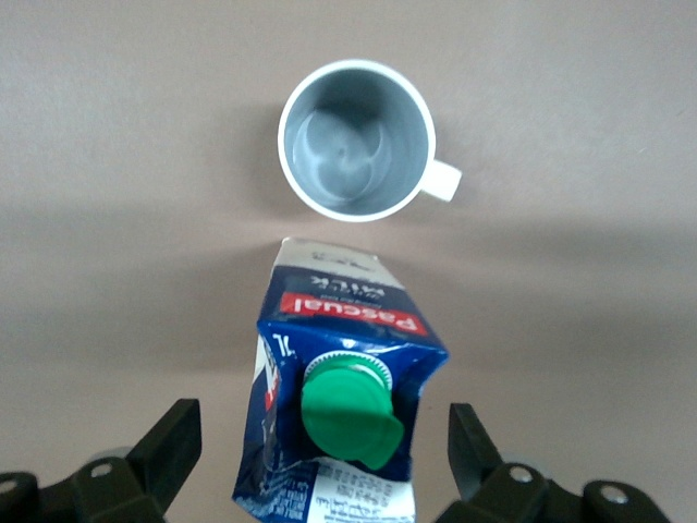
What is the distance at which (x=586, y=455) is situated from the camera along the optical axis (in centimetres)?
38.8

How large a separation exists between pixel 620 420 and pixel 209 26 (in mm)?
470

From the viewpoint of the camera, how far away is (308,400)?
0.14m

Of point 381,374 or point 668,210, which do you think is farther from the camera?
point 668,210

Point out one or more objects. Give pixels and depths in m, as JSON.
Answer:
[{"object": "milk carton", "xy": [339, 408], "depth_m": 0.141}]

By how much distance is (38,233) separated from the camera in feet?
1.00

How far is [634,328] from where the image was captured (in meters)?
0.37

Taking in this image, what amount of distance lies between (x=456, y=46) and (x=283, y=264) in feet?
0.69

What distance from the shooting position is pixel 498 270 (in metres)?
0.34

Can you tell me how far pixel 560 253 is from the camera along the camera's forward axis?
13.58 inches

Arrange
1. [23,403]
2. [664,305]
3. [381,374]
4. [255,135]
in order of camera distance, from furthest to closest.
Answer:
1. [664,305]
2. [23,403]
3. [255,135]
4. [381,374]

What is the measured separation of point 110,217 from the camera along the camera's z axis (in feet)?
1.01

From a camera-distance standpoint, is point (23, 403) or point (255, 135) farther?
point (23, 403)

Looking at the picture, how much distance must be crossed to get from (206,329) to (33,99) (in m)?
0.20

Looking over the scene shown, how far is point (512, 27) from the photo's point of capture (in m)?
0.31

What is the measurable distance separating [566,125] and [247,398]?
0.33 m

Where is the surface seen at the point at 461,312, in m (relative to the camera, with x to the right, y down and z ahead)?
(0.090, 0.038, 0.347)

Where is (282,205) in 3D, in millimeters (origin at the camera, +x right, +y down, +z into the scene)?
(-52, -46, 317)
